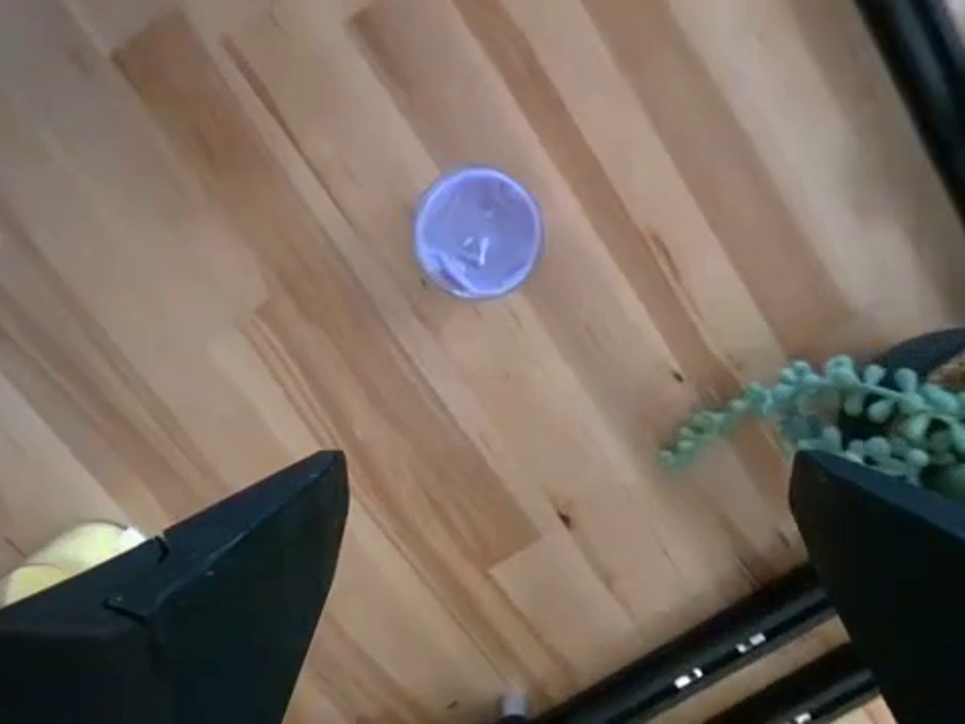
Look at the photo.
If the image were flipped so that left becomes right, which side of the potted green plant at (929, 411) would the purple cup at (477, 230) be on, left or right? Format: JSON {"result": "right"}
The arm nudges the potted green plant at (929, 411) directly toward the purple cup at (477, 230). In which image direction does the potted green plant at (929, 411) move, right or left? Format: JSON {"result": "left"}
